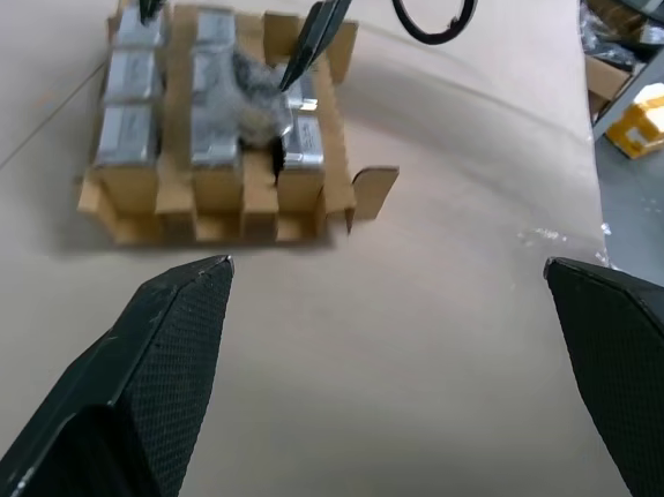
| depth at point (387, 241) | 0.299 m |
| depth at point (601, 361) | 0.079 m |
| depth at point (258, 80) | 0.253 m |
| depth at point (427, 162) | 0.343 m |
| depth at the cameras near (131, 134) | 0.226 m |
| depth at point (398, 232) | 0.304 m |
